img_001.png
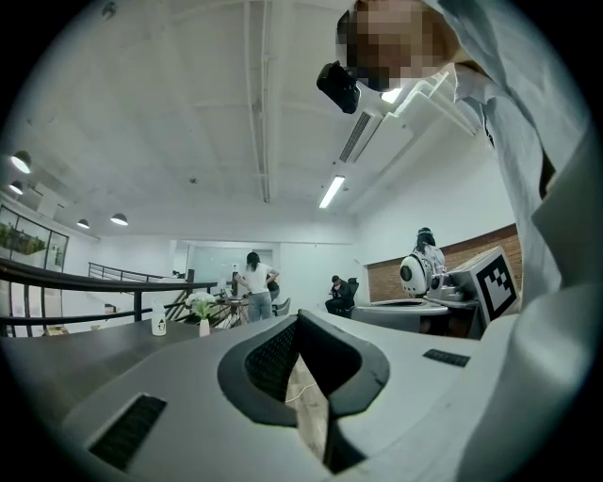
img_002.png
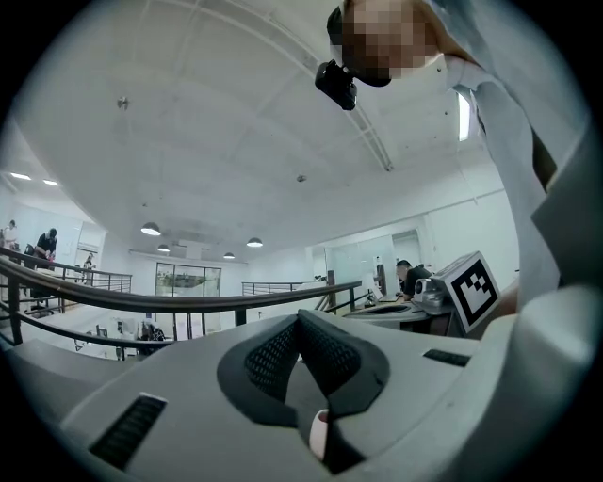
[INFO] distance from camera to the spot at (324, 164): 298cm.
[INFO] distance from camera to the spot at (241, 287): 643cm.
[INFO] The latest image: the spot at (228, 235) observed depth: 618cm.
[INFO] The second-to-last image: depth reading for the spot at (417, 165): 220cm.
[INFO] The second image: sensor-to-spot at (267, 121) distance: 195cm.
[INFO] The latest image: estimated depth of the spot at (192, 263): 582cm.
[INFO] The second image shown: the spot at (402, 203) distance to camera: 262cm.
